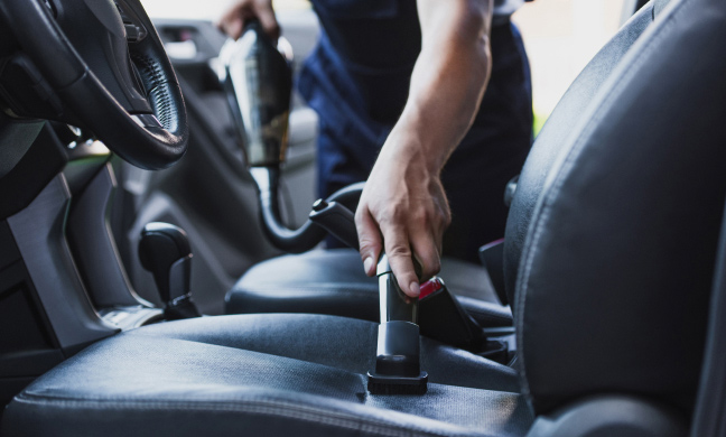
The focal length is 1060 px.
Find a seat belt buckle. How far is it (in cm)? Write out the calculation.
Location: (447, 317)
Edges: (420, 286), (478, 351)
Span in pixels = √((478 − 420)² + (351 − 286)²) = 87 px
Physical span ≈ 10.0 cm
Depth = focal length × physical span ÷ span in pixels = 1060 × 10.0 ÷ 87 = 121.8 cm
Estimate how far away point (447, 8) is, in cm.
131.9
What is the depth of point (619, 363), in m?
0.887
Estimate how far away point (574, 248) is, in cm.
88.6
